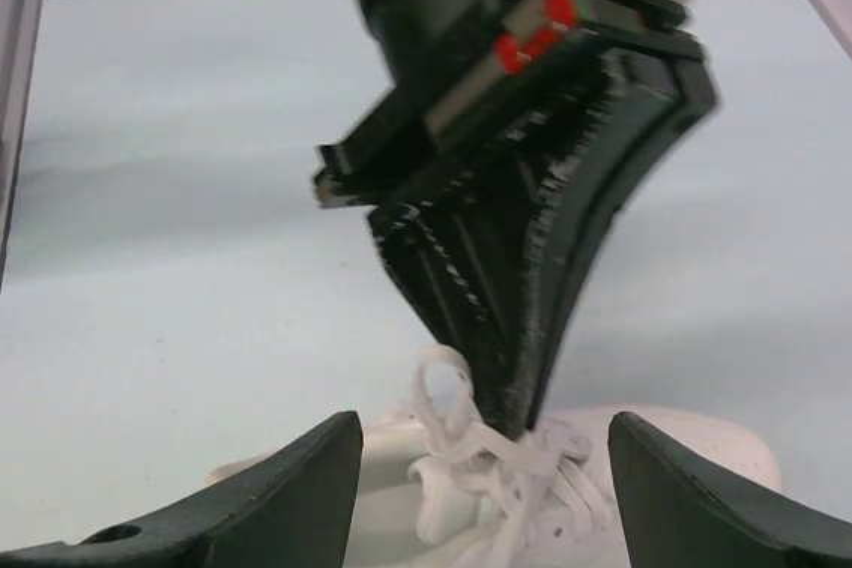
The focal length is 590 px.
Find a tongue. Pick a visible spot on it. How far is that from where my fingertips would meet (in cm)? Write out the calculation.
Where the fingertips would meet: pixel (482, 424), depth: about 14.9 cm
Tongue: pixel (448, 511), depth: about 23.0 cm
Forward = object depth - fingertip depth = 23.0 - 14.9 = 8.1 cm
Right of the fingertips: about -1.4 cm
Down from the fingertips: about 4.3 cm
Total distance = sqrt(forward^2 + right^2 + down^2) = sqrt(8.1^2 + (-1.4)^2 + 4.3^2) = 9.3 cm
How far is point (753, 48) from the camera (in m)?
0.538
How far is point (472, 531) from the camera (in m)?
0.222
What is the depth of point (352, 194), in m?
0.176
